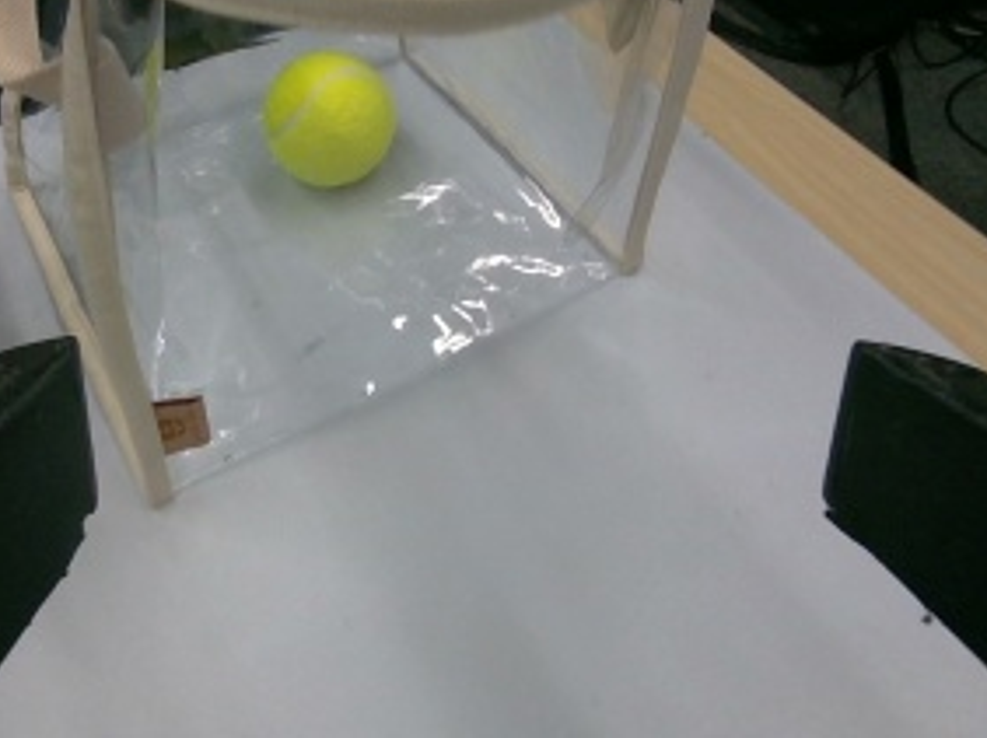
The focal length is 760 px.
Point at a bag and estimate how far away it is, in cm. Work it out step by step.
Pixel: (267, 299)
Opposite edges: (15, 201), (652, 201)
Apparent size = 652 - 15 = 637 px
True size ~ 31.7 cm
Depth = focal length * true size / apparent size = 760 * 31.7 / 637 = 37.8 cm
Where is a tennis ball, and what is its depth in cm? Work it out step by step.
Pixel: (330, 103)
Opposite edges: (281, 71), (375, 165)
Apparent size = sqrt((375 - 281)**2 + (165 - 71)**2) = 133 px
True size ~ 6.4 cm
Depth = focal length * true size / apparent size = 760 * 6.4 / 133 = 36.6 cm
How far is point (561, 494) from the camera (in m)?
0.306
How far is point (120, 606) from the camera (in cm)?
28.1
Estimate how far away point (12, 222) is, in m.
0.391
